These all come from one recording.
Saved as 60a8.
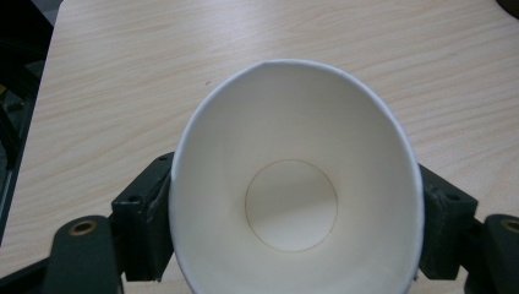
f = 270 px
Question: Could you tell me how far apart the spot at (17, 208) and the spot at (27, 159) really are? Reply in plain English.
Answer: The estimated distance from the spot at (27, 159) to the spot at (17, 208) is 4.1 cm.

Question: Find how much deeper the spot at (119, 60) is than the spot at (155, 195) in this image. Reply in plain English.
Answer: From the viewpoint, the spot at (119, 60) is farther than the spot at (155, 195) by approximately 18.2 cm.

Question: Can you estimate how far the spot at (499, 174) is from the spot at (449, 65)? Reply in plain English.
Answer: Measured in 3D, the distance from the spot at (449, 65) to the spot at (499, 174) is 9.0 cm.

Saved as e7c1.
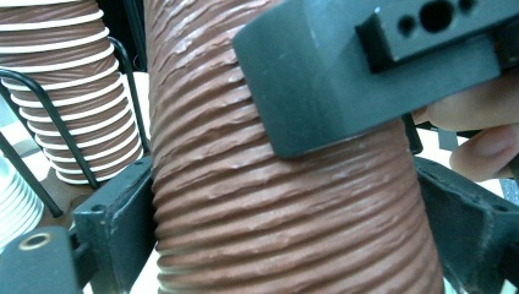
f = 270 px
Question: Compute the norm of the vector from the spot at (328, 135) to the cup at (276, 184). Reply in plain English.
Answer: The segment joining the spot at (328, 135) and the cup at (276, 184) has a length of 1.3 cm.

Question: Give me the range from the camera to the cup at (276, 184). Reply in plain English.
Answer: The estimated depth of the cup at (276, 184) from the camera is 4.9 cm.

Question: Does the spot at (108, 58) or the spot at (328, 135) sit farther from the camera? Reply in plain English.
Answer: Out of the spot at (108, 58) and the spot at (328, 135), the one further from the camera is the spot at (108, 58).

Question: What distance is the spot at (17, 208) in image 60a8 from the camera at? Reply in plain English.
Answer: Relative to the camera, the spot at (17, 208) in image 60a8 sits at a depth of 19.0 cm.

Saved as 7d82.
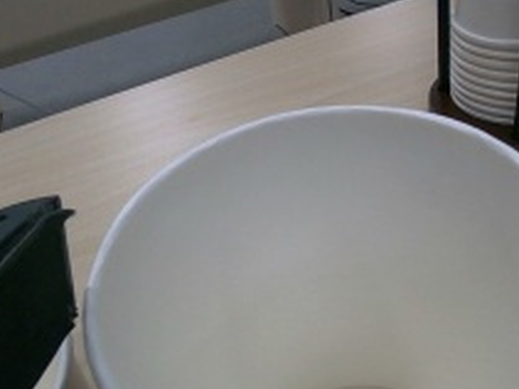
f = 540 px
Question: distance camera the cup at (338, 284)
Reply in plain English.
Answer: From where the picture was taken, the cup at (338, 284) is about 14.3 cm away.

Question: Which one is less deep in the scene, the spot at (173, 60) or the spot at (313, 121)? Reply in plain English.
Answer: Between the spot at (173, 60) and the spot at (313, 121), the lens is nearest to the spot at (313, 121).

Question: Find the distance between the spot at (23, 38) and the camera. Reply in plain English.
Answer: In this image, the depth of the spot at (23, 38) is roughly 148.1 cm.

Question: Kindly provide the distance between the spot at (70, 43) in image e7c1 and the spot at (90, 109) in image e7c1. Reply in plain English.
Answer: Measured in 3D, the distance from the spot at (70, 43) in image e7c1 to the spot at (90, 109) in image e7c1 is 5.3 cm.

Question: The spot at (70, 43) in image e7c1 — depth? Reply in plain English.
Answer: Relative to the camera, the spot at (70, 43) in image e7c1 sits at a depth of 19.5 cm.

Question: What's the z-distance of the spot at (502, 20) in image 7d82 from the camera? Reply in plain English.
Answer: The distance between the lens and the spot at (502, 20) in image 7d82 is 24.2 cm.

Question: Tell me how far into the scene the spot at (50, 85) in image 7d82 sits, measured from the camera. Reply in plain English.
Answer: Along the camera's viewing axis, the spot at (50, 85) in image 7d82 is 215.1 cm out.

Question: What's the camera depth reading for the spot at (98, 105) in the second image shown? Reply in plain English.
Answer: The estimated depth of the spot at (98, 105) in the second image shown from the camera is 22.6 cm.

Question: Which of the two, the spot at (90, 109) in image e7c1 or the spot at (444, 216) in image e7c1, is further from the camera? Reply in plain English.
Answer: When the spot at (90, 109) in image e7c1 and the spot at (444, 216) in image e7c1 are compared by camera distance, the farther is the spot at (90, 109) in image e7c1.

